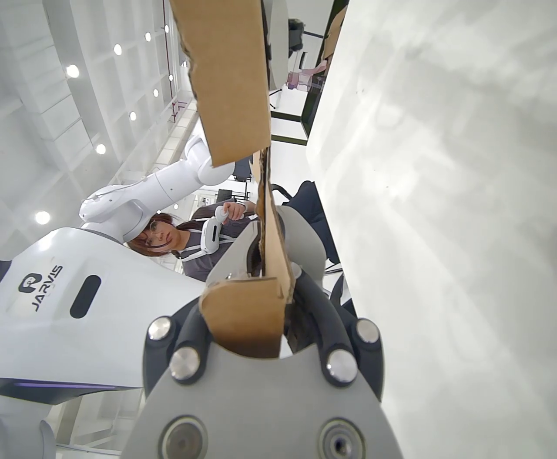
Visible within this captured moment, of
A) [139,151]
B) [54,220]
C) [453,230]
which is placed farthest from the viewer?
[139,151]

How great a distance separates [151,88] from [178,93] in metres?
0.980

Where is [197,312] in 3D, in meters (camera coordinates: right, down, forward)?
(-0.027, 0.035, 0.073)

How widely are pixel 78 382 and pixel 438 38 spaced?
26.29 inches

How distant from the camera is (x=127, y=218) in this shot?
499 mm

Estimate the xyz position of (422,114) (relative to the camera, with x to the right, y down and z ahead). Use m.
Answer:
(0.183, -0.123, 0.239)

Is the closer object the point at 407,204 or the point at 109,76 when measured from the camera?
the point at 407,204

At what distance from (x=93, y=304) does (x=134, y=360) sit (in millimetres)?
113

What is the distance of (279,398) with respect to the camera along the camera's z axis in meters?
0.051

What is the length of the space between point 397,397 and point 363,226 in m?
0.242

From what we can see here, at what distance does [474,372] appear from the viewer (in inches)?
6.14

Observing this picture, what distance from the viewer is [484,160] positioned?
0.168 meters

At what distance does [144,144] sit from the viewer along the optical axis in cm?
573.2

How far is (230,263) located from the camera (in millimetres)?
94

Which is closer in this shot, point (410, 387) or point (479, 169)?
point (479, 169)

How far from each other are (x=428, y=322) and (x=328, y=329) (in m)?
0.225

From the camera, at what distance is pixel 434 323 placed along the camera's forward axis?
0.666 ft

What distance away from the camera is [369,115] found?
0.348m

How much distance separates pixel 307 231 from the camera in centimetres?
11.8

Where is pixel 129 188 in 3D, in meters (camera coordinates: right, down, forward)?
(-0.346, -0.066, 0.492)

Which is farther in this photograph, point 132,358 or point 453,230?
point 132,358

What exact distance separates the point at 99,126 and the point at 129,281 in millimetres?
5860

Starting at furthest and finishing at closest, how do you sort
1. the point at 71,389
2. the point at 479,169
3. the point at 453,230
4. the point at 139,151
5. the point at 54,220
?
the point at 139,151 → the point at 54,220 → the point at 71,389 → the point at 453,230 → the point at 479,169
